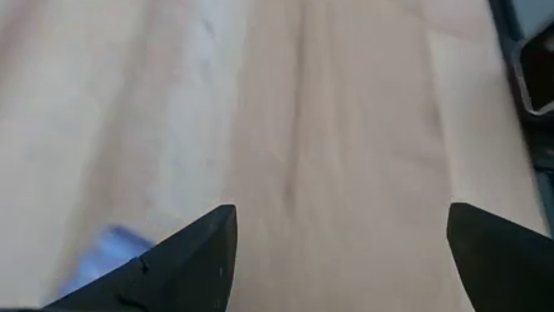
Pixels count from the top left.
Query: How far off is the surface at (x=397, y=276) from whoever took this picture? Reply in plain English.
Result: The camera sees the surface at (x=397, y=276) at a depth of 15 centimetres.
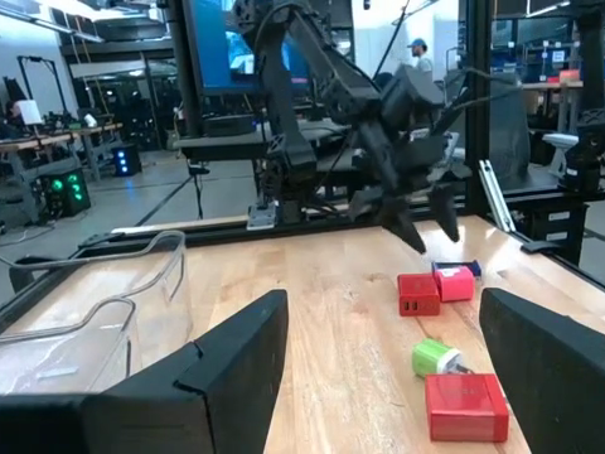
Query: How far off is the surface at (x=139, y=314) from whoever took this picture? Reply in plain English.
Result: The camera sees the surface at (x=139, y=314) at a depth of 35 centimetres.
